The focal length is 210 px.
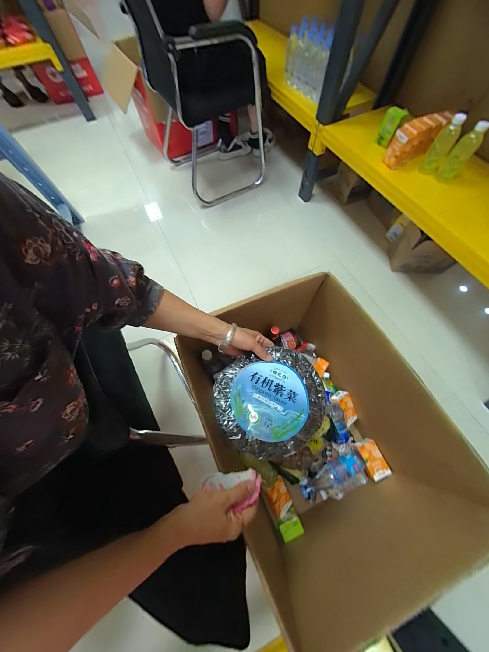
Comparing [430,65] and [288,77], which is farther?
[288,77]

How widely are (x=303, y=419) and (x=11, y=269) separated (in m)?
0.412

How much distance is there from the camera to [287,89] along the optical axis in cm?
109.5

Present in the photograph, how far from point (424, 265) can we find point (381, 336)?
79.3 centimetres

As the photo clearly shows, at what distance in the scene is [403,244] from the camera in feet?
3.290

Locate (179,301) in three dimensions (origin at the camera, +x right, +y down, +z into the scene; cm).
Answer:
(-12.2, -4.7, 39.4)

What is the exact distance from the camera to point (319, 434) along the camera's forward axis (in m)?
0.663

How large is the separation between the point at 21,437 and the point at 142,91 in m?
2.045

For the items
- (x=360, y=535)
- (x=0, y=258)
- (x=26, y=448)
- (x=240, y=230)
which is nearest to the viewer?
(x=0, y=258)

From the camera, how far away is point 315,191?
125.5cm

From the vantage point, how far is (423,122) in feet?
2.416

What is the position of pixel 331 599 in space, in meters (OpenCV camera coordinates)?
(0.167, 0.523, 0.398)

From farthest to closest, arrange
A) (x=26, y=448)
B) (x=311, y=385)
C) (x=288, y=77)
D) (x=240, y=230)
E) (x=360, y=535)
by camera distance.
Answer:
(x=240, y=230)
(x=288, y=77)
(x=360, y=535)
(x=311, y=385)
(x=26, y=448)

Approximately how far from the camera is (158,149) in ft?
5.147

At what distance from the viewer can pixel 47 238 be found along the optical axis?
18.1 cm

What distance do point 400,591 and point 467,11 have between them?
5.687ft

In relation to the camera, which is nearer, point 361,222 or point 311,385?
point 311,385

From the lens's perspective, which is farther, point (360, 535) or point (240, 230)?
point (240, 230)

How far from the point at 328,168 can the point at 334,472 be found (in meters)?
1.414

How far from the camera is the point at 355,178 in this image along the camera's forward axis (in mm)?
1115

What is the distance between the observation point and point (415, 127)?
29.24 inches

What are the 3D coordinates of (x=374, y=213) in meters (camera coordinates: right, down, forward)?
(0.731, -0.633, 1.175)

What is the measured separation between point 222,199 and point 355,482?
1.516 meters
